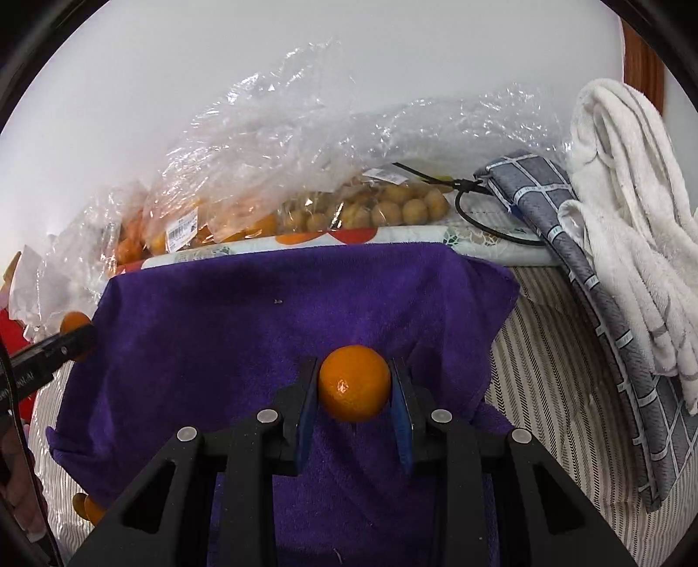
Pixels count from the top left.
> Compute the depth of the towel seen at [262, 314] in camera coordinates. Use inches. No need to be exact.
8 inches.
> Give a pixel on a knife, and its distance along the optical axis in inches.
No knife in view.
